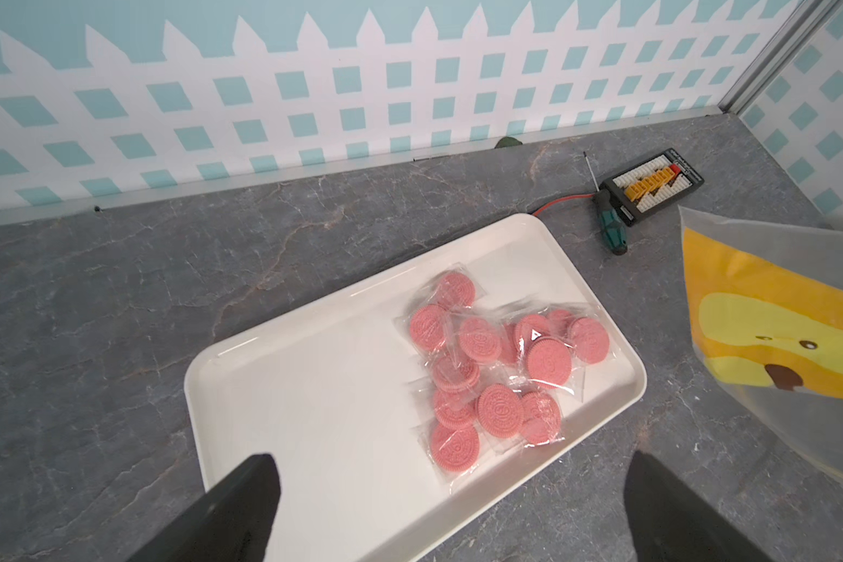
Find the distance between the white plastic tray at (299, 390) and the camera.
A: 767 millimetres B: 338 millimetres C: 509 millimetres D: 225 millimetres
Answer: B
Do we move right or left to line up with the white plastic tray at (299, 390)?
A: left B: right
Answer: A
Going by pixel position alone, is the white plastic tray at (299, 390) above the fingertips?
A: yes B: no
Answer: A
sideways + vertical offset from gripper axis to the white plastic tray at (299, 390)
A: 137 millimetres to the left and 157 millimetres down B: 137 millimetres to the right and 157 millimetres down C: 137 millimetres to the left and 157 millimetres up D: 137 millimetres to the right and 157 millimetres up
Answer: A
